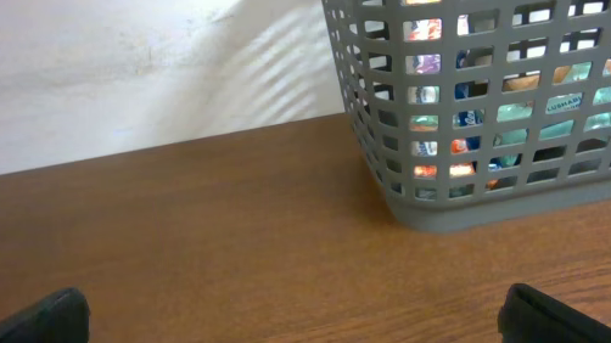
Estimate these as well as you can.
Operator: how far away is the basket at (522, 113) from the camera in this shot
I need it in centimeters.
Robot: 29.2 cm
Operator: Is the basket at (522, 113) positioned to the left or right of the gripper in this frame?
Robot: right
